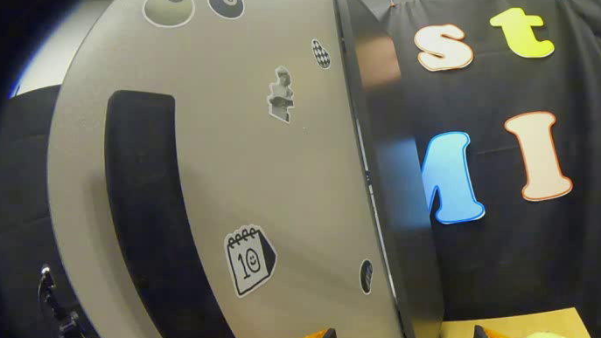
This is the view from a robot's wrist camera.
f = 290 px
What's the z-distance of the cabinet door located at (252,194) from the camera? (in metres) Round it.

0.18 m

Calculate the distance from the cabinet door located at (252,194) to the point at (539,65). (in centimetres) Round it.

95 cm

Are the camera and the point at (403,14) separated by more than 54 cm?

yes

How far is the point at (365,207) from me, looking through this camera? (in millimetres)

331 mm

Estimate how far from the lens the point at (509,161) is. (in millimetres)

626 mm

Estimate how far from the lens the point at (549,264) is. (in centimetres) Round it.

50 cm

